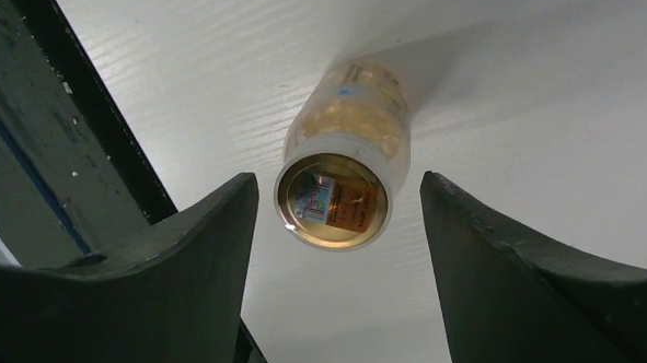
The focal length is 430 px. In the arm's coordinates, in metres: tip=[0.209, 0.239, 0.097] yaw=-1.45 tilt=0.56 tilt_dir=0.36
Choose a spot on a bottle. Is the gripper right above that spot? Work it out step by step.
Bottle: at (345, 168)
Spot straight below the gripper: (338, 181)
Error right in the image ~ 0.004 m
Error up in the image ~ 0.010 m
Image right, in the arm's axes = (cos(yaw), sin(yaw)) = (cos(-1.45), sin(-1.45)) = (0.121, -0.993)
Image up, in the arm's axes = (-sin(yaw), cos(yaw)) = (0.993, 0.121)
Move = error right * image right + error up * image up = 0.004 * (0.121, -0.993) + 0.010 * (0.993, 0.121) = (0.010, -0.003) m
New position = tip + move = (0.209, 0.239) + (0.010, -0.003) = (0.219, 0.236) m
Distance to move = sqrt(0.010**2 + (-0.003)**2) = 0.010 m
Lined up (within 0.02 m)? 0.010 < 0.02, so yes
